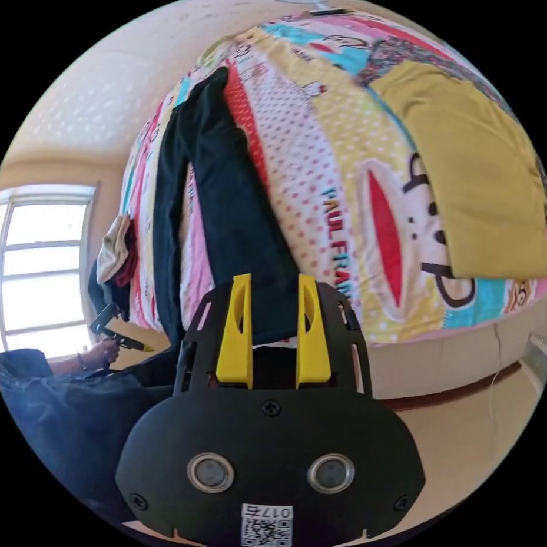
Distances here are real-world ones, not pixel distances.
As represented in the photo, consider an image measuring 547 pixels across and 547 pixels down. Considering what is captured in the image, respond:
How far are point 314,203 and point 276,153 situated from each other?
12.7cm

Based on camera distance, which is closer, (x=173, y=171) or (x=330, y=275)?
(x=330, y=275)

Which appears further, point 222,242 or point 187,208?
point 187,208

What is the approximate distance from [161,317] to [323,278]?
1.715 ft

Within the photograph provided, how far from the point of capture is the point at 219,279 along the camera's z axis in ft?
0.944

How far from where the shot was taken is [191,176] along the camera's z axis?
1.292 feet

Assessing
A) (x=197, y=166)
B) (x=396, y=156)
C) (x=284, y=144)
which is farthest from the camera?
(x=197, y=166)

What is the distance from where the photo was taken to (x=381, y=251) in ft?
0.595

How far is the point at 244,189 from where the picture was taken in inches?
10.44

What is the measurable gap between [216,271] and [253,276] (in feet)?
0.281

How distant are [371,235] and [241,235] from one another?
196 millimetres

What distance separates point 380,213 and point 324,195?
0.271 ft

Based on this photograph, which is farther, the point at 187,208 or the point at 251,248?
the point at 187,208

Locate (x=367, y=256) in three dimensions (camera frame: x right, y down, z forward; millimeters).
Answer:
(119, -23, 191)

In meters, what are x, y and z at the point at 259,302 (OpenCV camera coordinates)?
(-0.021, 0.044, 0.245)

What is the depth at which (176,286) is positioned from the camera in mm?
399

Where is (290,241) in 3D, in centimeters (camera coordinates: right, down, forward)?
(2.5, -4.7, 24.3)

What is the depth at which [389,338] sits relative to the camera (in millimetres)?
171

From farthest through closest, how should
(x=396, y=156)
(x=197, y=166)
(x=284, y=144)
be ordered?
(x=197, y=166) > (x=284, y=144) > (x=396, y=156)

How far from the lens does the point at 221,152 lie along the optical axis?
0.948 feet

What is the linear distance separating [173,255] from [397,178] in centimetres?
50.3

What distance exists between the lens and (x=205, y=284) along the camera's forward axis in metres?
0.329

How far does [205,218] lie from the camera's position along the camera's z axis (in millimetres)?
319
